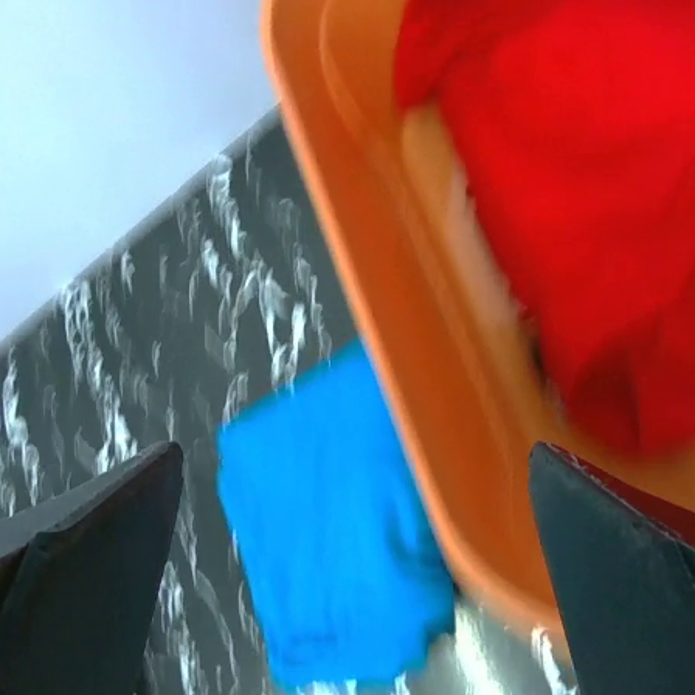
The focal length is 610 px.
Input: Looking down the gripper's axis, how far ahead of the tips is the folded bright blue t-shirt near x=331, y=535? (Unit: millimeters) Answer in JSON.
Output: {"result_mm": 100}
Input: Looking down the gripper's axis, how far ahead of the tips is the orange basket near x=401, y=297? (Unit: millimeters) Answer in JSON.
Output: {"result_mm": 142}
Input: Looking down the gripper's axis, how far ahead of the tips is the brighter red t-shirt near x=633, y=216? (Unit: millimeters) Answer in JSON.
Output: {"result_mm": 182}
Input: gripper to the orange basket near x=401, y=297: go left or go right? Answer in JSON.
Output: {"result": "right"}
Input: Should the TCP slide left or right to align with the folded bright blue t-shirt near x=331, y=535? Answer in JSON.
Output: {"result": "left"}
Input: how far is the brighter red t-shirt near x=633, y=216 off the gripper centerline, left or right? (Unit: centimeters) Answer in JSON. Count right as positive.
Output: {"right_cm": 14.3}
